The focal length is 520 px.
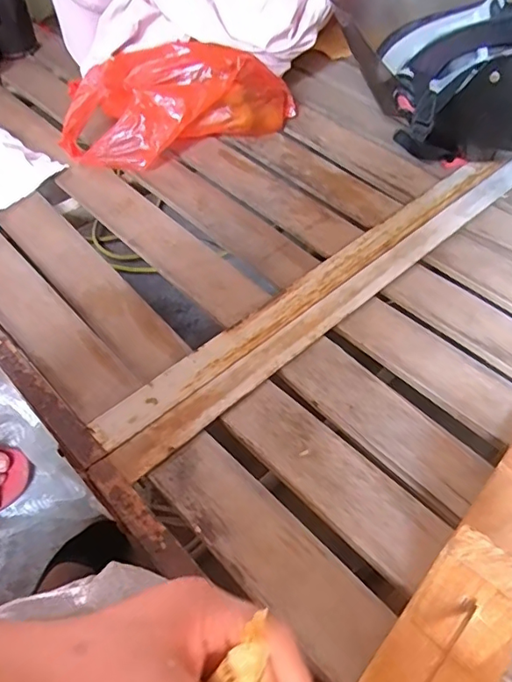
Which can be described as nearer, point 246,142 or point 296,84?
point 246,142

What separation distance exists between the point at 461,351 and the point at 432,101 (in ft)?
0.933

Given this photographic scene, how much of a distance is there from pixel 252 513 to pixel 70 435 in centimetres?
15.5

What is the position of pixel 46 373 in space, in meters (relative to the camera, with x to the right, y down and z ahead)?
(-0.182, 0.029, 0.454)

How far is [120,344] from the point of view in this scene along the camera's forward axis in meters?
0.492

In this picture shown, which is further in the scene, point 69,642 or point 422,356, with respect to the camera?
point 422,356

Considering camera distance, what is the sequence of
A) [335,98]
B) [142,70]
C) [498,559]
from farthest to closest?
[335,98] → [142,70] → [498,559]

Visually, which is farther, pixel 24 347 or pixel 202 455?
pixel 24 347

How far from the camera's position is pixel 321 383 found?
45.2 cm

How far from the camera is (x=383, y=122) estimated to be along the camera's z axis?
710 millimetres

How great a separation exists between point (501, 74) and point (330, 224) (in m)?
0.228

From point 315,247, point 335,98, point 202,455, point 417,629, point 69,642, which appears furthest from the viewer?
point 335,98

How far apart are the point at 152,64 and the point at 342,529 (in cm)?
58.4

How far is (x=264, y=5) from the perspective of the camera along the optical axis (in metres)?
0.637

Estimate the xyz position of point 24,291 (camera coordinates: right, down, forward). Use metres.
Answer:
(-0.224, -0.048, 0.502)

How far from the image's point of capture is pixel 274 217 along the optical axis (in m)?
0.595

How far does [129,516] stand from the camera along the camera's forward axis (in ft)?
1.239

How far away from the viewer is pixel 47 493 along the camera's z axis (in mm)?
708

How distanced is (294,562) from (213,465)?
0.094 m

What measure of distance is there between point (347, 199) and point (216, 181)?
16.4cm

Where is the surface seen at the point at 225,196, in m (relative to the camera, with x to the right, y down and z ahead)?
(-0.036, -0.172, 0.620)

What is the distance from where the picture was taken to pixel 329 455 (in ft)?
1.331

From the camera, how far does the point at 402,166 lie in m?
0.665
